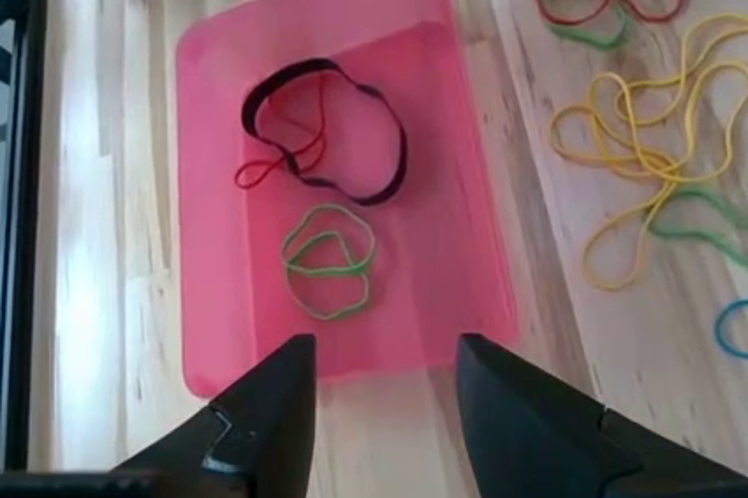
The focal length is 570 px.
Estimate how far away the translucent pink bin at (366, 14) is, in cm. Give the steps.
Real size ≈ 19.5 cm
Opposite edges: (181, 186), (481, 146)
Apparent size = √((481 − 181)² + (186 − 146)²) = 303 px
Distance from the camera = focal length × real size ÷ apparent size = 570 × 19.5 ÷ 303 = 36.7 cm
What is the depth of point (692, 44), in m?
0.331
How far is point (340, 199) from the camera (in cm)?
39.2
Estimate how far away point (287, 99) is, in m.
0.430
